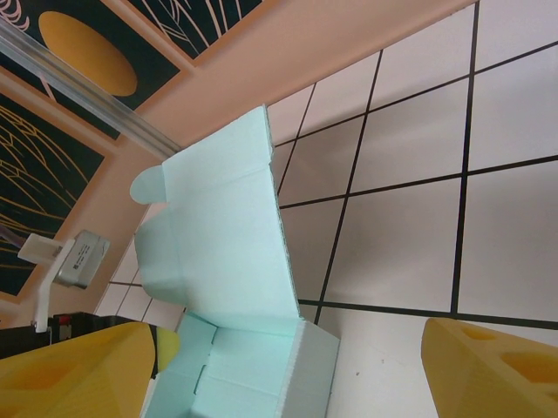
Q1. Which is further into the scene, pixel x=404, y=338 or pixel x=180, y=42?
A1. Pixel x=180, y=42 is the farther one.

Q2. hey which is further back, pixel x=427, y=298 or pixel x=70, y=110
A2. I think pixel x=70, y=110.

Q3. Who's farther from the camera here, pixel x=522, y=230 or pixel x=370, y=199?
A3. I'd go with pixel x=370, y=199.

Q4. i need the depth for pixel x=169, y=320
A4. Roughly 41.5 centimetres from the viewpoint.

